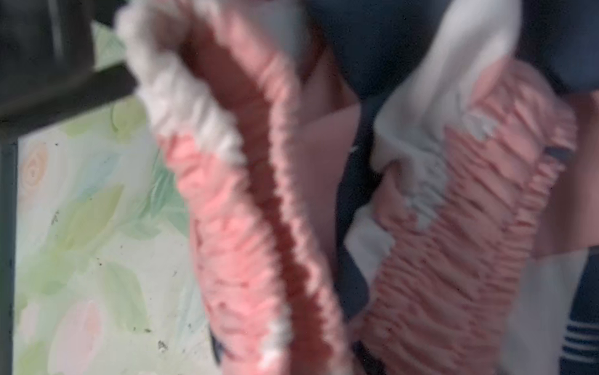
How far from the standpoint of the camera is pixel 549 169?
0.274 ft

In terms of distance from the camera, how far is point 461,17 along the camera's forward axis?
0.08 meters

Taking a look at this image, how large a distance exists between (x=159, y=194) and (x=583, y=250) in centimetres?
16.8

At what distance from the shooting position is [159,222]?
19.3 cm

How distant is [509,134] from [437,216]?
0.02m

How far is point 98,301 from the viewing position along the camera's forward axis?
203 mm

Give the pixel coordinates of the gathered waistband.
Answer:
(257,235)

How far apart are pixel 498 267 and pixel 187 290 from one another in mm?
128

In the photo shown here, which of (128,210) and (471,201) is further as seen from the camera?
(128,210)

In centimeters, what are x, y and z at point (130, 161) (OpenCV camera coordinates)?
(-8.7, -1.2, 21.7)

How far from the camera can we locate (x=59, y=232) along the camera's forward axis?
0.24 m

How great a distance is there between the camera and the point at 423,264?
80 millimetres

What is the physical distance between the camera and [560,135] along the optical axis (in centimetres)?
8.4

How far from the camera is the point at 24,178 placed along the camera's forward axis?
0.913ft

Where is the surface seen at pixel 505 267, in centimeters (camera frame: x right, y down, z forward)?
(4.1, 1.5, 8.1)

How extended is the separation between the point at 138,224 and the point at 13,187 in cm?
15.2

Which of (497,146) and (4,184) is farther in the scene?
(4,184)

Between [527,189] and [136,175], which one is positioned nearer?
[527,189]
